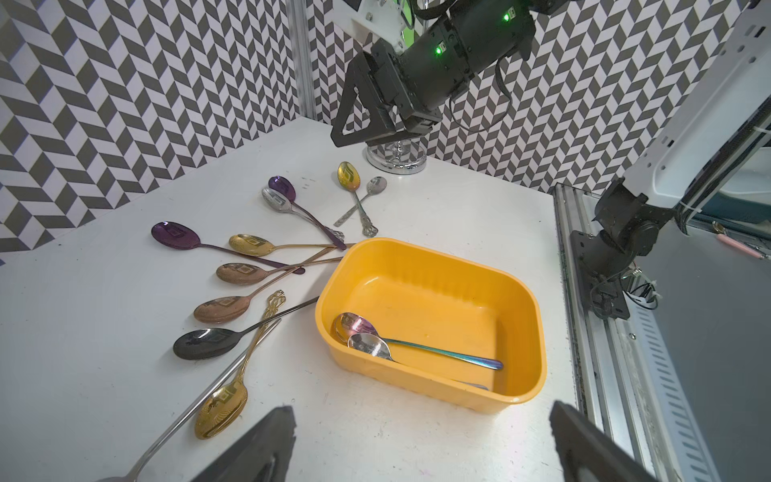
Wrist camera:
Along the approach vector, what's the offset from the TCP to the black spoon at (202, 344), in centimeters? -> 15 cm.
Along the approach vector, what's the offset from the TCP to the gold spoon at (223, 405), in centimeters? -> 10 cm.
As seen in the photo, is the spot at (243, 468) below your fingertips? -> Yes.
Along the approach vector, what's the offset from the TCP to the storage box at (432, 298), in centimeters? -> 26 cm.
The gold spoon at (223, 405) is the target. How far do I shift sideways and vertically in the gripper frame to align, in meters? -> Left 0.17 m, down 0.14 m.
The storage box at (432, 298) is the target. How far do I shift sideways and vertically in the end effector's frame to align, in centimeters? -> Right 4 cm, down 14 cm.
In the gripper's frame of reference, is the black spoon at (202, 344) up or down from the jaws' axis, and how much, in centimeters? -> Down 12 cm.
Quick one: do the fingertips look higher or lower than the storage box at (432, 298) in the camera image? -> Lower.
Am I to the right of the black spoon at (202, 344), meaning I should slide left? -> Yes.
